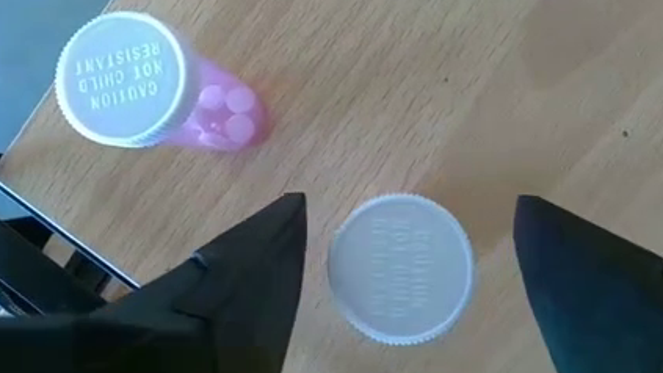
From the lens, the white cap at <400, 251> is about nine centimetres away.
